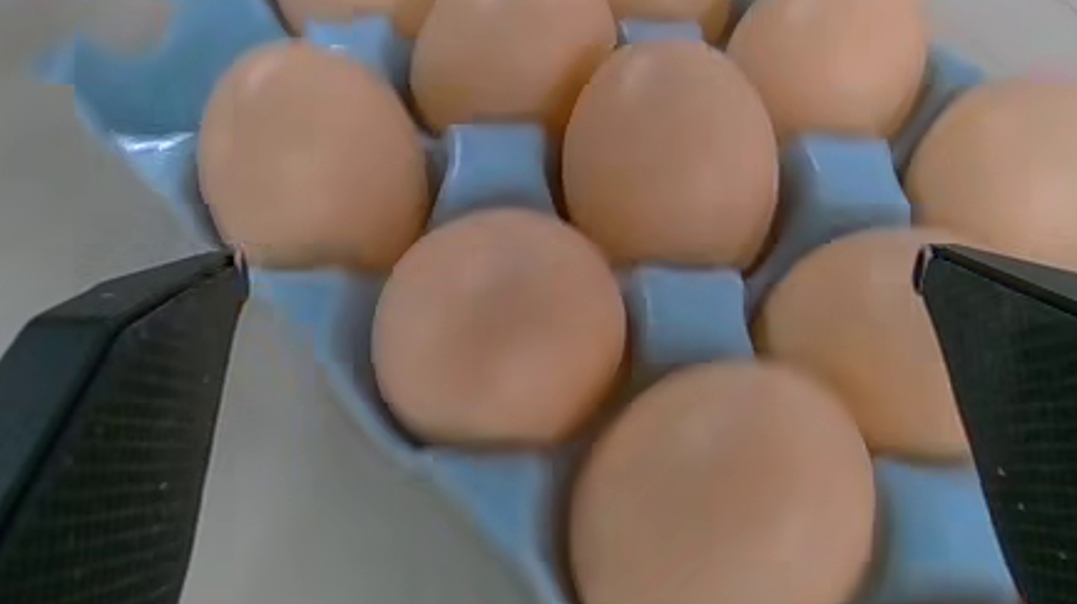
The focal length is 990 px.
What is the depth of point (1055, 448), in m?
0.077
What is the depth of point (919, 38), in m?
0.217
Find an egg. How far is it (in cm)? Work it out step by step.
Location: (312, 160)
Edge pixels: (197, 156), (424, 156)
Apparent size = 424 - 197 = 227 px
Physical size ~ 4.3 cm
Depth = focal length * physical size / apparent size = 990 * 4.3 / 227 = 18.8 cm
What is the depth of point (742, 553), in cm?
13.5
